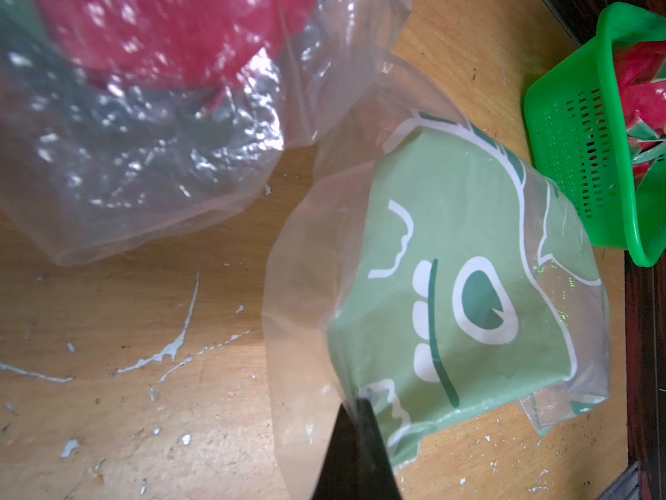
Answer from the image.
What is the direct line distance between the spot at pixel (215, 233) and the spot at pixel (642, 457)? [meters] 0.867 m.
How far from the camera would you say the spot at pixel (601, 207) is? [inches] 11.5 in.
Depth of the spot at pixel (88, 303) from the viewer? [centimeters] 13.7 cm.
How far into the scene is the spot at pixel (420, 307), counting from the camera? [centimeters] 11.5 cm.
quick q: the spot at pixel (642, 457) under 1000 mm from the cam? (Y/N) Y.
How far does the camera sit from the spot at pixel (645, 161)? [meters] 0.384 m.
